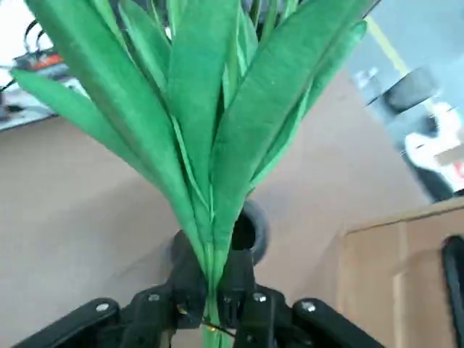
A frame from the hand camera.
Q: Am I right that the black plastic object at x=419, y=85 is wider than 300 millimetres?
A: No.
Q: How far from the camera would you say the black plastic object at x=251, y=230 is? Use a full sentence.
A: The depth at the black plastic object at x=251, y=230 is 357 millimetres.
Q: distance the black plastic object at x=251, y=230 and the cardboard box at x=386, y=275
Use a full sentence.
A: Going straight from the black plastic object at x=251, y=230 to the cardboard box at x=386, y=275 covers 301 millimetres.
